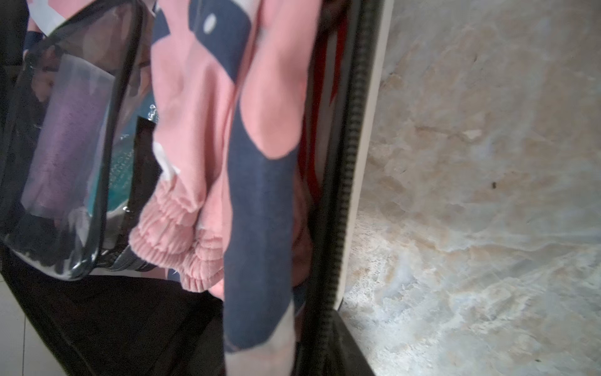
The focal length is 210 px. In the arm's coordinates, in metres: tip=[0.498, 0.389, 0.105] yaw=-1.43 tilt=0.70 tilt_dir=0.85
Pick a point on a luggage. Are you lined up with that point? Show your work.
Luggage: at (113, 324)
Spot straight below the gripper: (336, 275)
Offset right in the picture ≈ -0.137 m
Offset up in the picture ≈ -0.027 m
Picture right, in the arm's axes = (cos(yaw), sin(yaw)) = (cos(-1.43), sin(-1.43)) = (0.140, -0.990)
Picture up, in the arm's axes = (-sin(yaw), cos(yaw)) = (0.990, 0.140)
Move = offset right × picture right + offset up × picture up = -0.137 × (0.140, -0.990) + (-0.027) × (0.990, 0.140) = (-0.046, 0.132) m
Goal = tip + move = (0.498, 0.389) + (-0.046, 0.132) = (0.452, 0.521) m
Distance to move = √((-0.046)² + 0.132²) = 0.140 m
Lined up (within 0.02 m)? 0.140 ≥ 0.02, so no
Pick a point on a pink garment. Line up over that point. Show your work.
Pink garment: at (180, 235)
Spot straight below the gripper: (336, 275)
Offset right in the picture ≈ -0.038 m
Offset up in the picture ≈ 0.038 m
Picture right, in the arm's axes = (cos(yaw), sin(yaw)) = (cos(-1.43), sin(-1.43)) = (0.140, -0.990)
Picture up, in the arm's axes = (-sin(yaw), cos(yaw)) = (0.990, 0.140)
Move = offset right × picture right + offset up × picture up = -0.038 × (0.140, -0.990) + 0.038 × (0.990, 0.140) = (0.032, 0.043) m
Goal = tip + move = (0.498, 0.389) + (0.032, 0.043) = (0.530, 0.432) m
Distance to move = √(0.032² + 0.043²) = 0.054 m
Lined up already (within 0.02 m)? 0.054 ≥ 0.02, so no
